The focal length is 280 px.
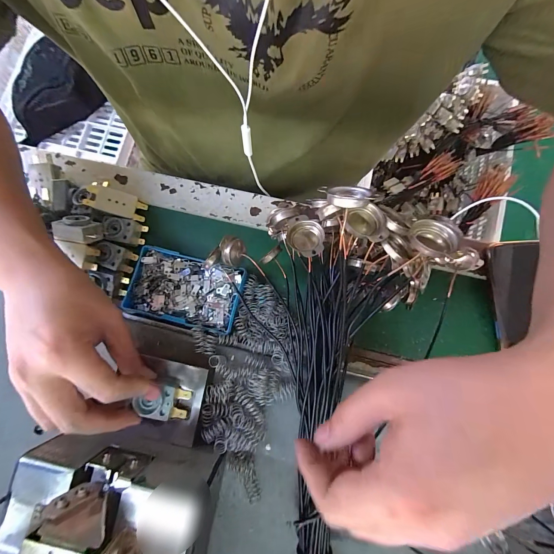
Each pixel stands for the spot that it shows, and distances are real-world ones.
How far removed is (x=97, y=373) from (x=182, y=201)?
205mm

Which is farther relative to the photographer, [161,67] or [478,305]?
[478,305]

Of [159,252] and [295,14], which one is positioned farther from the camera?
[159,252]

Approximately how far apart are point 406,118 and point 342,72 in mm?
81

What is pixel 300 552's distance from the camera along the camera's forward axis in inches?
8.81

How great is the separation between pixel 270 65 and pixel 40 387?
0.270 metres

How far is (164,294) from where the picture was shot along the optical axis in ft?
0.962

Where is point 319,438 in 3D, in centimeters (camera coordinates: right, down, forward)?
(2.6, 9.8, 16.9)

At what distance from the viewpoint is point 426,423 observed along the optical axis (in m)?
0.120

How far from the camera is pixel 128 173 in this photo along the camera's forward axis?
1.088ft

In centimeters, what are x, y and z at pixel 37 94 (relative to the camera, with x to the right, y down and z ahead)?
(-45.6, -34.7, 53.0)

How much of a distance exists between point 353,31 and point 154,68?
164 millimetres

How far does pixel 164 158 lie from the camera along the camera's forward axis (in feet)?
1.173

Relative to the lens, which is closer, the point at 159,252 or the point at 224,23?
the point at 224,23

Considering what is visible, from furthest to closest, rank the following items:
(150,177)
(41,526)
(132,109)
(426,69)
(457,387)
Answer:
1. (150,177)
2. (132,109)
3. (426,69)
4. (41,526)
5. (457,387)

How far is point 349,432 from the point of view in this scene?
0.155 meters

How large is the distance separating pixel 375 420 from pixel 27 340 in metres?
0.214

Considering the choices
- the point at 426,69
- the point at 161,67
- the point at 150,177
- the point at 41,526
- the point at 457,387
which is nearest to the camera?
the point at 457,387

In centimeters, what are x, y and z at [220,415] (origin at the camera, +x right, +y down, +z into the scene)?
(-4.9, 12.1, 24.4)

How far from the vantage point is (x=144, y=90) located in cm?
25.8

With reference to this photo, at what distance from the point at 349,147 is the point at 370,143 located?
2.1 cm

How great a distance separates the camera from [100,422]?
19.8 cm

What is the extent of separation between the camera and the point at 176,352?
0.891 ft
